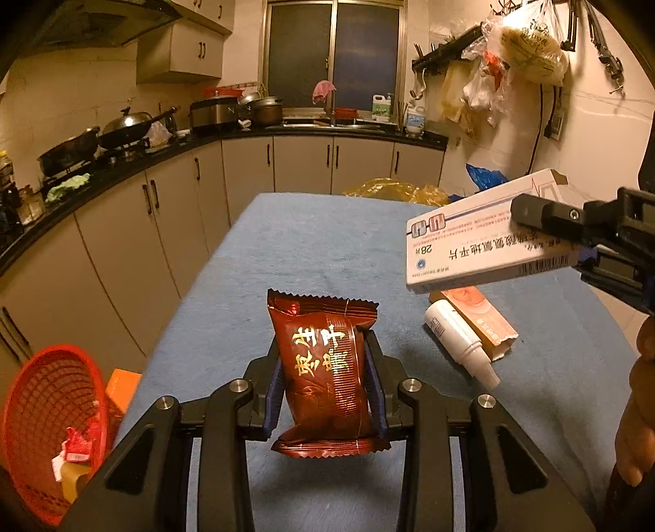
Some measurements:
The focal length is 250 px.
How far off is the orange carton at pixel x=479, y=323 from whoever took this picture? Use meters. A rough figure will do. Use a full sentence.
Looking through the camera, the orange carton at pixel x=479, y=323 is about 0.20 m away.

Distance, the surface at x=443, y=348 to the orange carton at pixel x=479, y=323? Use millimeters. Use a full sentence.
Taking depth into account, the surface at x=443, y=348 and the orange carton at pixel x=479, y=323 are 42 mm apart.

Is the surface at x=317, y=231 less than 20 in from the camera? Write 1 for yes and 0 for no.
1

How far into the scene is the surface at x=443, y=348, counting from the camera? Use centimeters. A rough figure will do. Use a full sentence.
In camera coordinates, the surface at x=443, y=348 has a depth of 21 cm.

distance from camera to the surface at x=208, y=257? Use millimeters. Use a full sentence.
The depth of the surface at x=208, y=257 is 1449 mm.

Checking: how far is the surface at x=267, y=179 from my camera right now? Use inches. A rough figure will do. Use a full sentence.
Seen from the camera, the surface at x=267, y=179 lies at a depth of 60 in.

